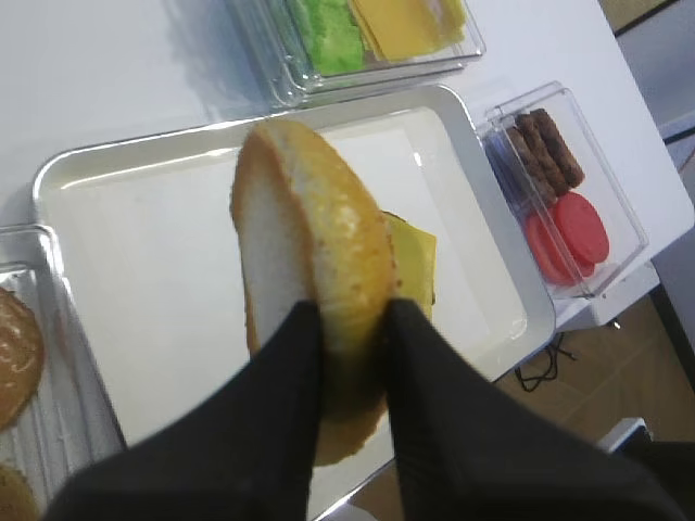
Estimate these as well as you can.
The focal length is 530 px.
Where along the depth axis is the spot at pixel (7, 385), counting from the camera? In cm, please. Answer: It's roughly 25.5 cm from the lens.
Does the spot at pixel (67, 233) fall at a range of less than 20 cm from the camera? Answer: No
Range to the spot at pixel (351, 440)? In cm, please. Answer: Around 11.9 cm.
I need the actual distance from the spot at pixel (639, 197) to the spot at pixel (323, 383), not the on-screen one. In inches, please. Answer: Estimated: 25.8 in.
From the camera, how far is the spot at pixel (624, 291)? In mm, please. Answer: Maybe 1359 mm.
